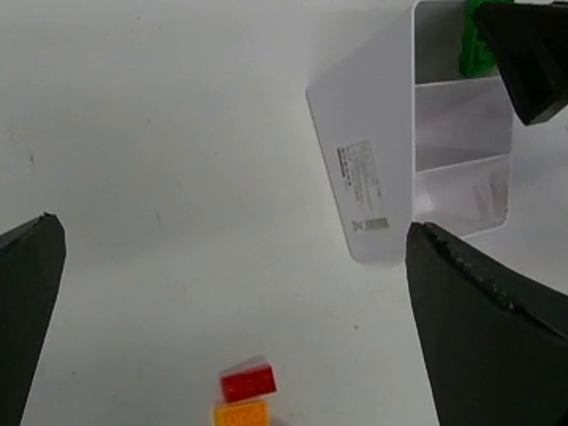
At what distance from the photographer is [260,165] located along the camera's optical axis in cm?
44.6

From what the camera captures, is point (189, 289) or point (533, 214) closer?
point (189, 289)

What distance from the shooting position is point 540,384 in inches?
3.31

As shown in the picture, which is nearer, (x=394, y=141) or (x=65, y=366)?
(x=65, y=366)

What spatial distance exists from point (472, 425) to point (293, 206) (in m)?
0.346

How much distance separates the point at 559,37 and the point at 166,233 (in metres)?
0.256

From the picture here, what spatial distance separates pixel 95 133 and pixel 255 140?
0.116 m

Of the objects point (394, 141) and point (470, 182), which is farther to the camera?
point (470, 182)

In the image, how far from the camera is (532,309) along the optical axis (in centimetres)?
9.3

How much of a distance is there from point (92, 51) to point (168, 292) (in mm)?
167

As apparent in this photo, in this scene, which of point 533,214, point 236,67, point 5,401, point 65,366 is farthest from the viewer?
point 533,214

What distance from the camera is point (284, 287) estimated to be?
43.6 cm

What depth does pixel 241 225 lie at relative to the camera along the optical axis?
430mm

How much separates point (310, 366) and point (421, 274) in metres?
0.306

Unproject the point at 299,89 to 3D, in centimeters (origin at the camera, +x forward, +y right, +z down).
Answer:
(47.7, 1.2, -9.6)

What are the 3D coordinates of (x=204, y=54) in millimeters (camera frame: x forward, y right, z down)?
(443, -58, -116)

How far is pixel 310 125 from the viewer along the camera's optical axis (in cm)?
47.6

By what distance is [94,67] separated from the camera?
40.0 cm

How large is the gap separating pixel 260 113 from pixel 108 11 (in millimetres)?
129

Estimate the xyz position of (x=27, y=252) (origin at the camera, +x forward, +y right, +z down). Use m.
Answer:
(0.126, -0.053, 0.008)

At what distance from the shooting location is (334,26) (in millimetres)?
509

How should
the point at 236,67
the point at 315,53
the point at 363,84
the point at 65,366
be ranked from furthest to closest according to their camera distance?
the point at 315,53
the point at 236,67
the point at 363,84
the point at 65,366

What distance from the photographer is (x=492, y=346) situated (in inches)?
3.93
